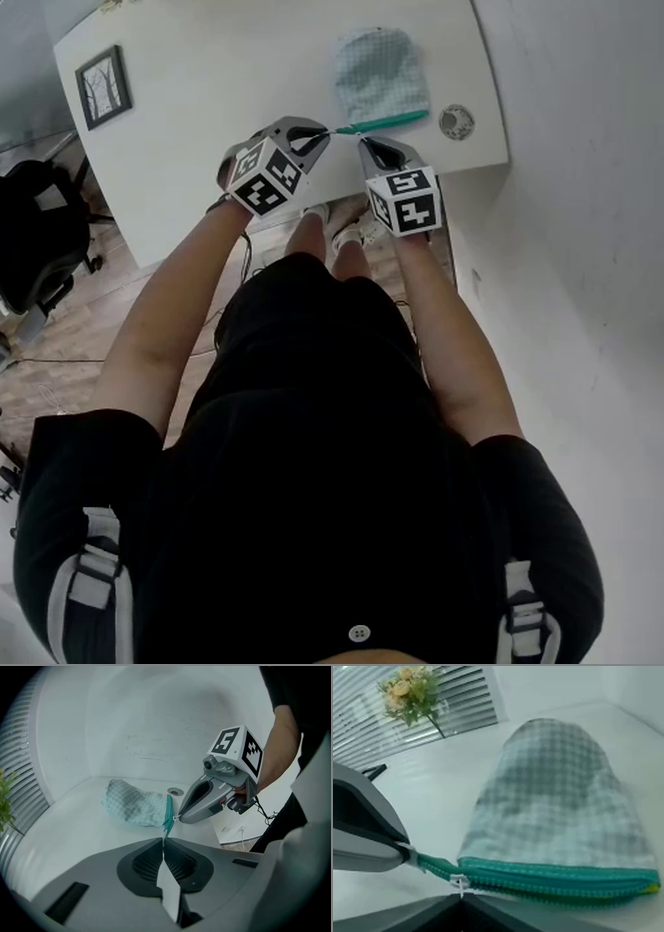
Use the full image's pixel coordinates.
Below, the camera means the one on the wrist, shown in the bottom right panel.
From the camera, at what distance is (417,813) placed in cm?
26.5

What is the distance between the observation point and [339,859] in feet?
0.307

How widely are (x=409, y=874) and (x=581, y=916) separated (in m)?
0.166

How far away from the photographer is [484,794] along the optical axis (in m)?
0.194

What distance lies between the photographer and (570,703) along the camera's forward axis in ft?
1.627

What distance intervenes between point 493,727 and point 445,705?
173 millimetres

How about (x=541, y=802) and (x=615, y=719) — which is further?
(x=615, y=719)

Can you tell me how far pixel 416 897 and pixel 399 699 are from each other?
45.0 cm

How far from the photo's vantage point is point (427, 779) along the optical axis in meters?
0.355

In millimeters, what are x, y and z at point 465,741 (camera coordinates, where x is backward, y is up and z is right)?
(-497, 160, -89)

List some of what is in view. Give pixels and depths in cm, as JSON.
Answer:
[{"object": "pouch", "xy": [561, 810], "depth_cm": 17.5}, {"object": "small plant", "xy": [414, 693], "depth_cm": 41.3}]

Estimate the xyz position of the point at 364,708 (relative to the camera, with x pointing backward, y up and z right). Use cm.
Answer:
(-54.1, 34.1, -48.2)

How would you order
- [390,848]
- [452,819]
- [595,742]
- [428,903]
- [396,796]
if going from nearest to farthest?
[428,903], [390,848], [595,742], [452,819], [396,796]

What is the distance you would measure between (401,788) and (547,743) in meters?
0.303

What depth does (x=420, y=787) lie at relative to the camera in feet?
1.097

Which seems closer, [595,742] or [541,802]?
[541,802]

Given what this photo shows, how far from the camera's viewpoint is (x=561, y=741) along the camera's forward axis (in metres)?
0.191

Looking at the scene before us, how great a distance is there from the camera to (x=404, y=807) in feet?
0.955
